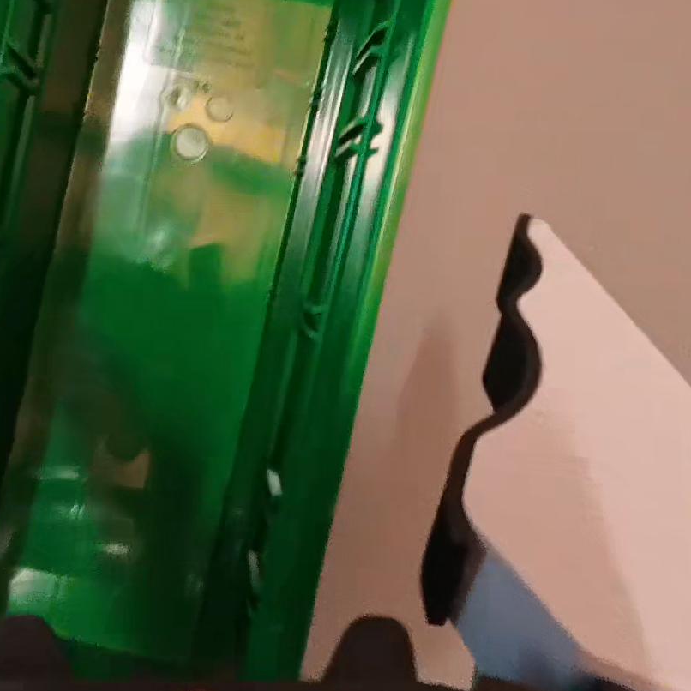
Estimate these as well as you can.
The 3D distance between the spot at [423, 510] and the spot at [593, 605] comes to 22.6cm.
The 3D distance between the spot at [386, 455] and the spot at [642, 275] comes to 12.1cm.
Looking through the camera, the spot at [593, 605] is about 7.2cm away.
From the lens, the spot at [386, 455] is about 28.8cm away.
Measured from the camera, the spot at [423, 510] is 29.4cm away.
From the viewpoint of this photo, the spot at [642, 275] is 29.7cm away.
